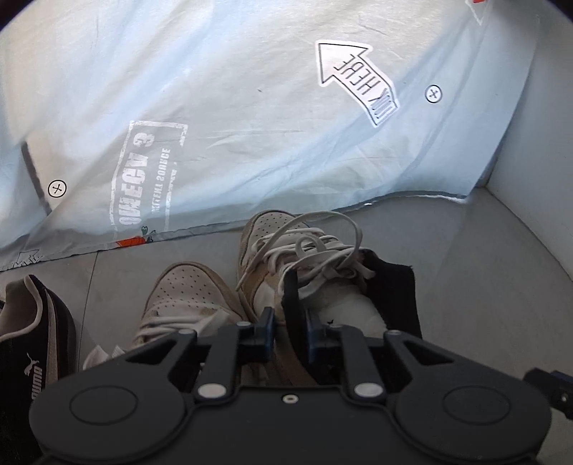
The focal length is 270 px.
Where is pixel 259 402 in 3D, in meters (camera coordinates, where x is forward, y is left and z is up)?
(0.056, 0.008, -0.037)

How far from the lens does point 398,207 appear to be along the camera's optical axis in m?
0.403

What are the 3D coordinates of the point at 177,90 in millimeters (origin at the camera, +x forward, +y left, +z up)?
(236, 125, 173)

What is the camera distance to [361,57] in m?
0.228

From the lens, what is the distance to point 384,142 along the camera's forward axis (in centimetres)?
31.8

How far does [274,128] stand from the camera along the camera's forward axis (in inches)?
10.53

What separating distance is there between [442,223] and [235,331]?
1.315 feet

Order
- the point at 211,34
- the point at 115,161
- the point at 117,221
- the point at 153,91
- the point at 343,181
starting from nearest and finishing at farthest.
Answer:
the point at 211,34 → the point at 153,91 → the point at 115,161 → the point at 117,221 → the point at 343,181

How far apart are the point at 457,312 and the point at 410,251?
0.342 feet

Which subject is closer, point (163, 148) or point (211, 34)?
point (211, 34)

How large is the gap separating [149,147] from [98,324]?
0.202m

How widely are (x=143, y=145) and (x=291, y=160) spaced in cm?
17.5

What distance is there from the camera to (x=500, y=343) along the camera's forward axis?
229 mm

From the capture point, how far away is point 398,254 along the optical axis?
32.3cm

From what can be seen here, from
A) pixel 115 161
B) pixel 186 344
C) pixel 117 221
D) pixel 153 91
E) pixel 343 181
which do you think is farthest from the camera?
pixel 343 181

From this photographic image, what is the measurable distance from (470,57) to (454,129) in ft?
0.434

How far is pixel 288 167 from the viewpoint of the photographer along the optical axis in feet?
0.983

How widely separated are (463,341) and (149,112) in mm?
431

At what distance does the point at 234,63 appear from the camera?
229 mm

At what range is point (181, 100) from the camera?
243mm

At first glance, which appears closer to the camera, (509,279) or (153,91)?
(153,91)

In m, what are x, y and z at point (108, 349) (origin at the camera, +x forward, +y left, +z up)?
(0.196, 0.174, -0.096)

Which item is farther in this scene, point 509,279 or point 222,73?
point 509,279
